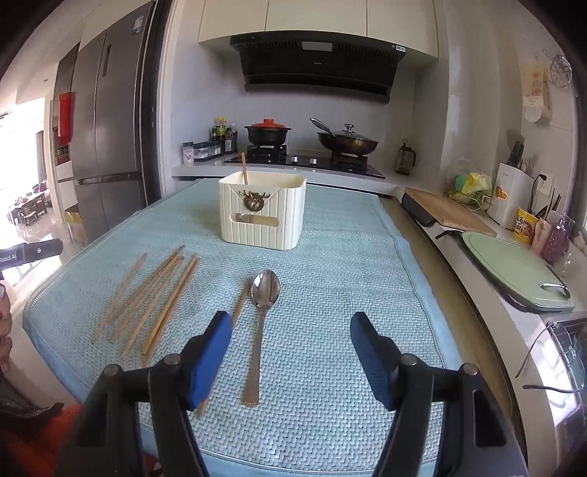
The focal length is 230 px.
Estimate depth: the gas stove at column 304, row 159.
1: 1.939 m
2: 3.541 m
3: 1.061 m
3: 1.061 m
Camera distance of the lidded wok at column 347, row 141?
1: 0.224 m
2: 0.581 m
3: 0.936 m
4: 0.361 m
3: 0.936 m
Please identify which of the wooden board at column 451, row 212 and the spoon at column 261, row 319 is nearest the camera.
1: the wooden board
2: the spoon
2: the spoon
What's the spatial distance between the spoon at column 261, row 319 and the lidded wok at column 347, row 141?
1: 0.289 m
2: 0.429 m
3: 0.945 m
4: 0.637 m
3: 0.945 m
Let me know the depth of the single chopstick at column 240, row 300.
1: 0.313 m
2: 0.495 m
1: 0.313 m
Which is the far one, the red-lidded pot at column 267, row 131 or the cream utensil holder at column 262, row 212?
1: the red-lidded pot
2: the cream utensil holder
1: the red-lidded pot
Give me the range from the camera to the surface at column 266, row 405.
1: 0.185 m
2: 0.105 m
1: 0.185 m
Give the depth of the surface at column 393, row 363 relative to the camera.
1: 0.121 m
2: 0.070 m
2: 0.070 m
